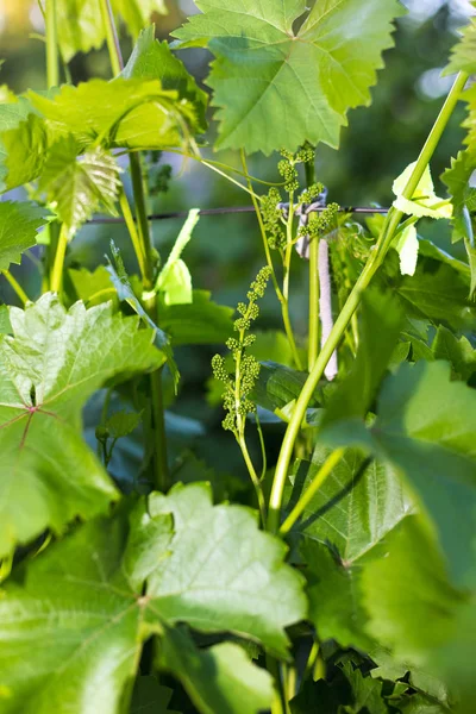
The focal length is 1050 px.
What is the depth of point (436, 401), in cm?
55.4
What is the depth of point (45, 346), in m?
0.623
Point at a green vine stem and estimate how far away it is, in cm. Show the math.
Location: (354, 305)
Edge pixels: (268, 526), (461, 73)
Apparent size = √((461 − 268)² + (526 − 73)²) = 492 px
Actual size ≈ 29.2 cm
Depth = focal length × actual size ÷ apparent size = 1050 × 29.2 ÷ 492 = 62.3 cm
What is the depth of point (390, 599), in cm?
51.3
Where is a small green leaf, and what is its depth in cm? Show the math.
Location: (224, 571)
Edge pixels: (151, 495), (288, 643)
Apparent size = √((288 − 151)² + (643 − 495)²) = 202 px
Actual size ≈ 10.6 cm
Depth = focal length × actual size ÷ apparent size = 1050 × 10.6 ÷ 202 = 55.1 cm
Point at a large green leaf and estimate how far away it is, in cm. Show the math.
Location: (343, 536)
Edge pixels: (333, 638), (352, 450)
Apparent size = √((352 − 333)² + (638 − 450)²) = 189 px
Actual size ≈ 11.1 cm
Depth = focal length × actual size ÷ apparent size = 1050 × 11.1 ÷ 189 = 61.7 cm
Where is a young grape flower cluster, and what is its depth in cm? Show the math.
Location: (242, 361)
Edge pixels: (237, 439), (262, 268)
Apparent size = √((262 − 237)² + (439 − 268)²) = 173 px
Actual size ≈ 10.6 cm
Depth = focal length × actual size ÷ apparent size = 1050 × 10.6 ÷ 173 = 64.3 cm
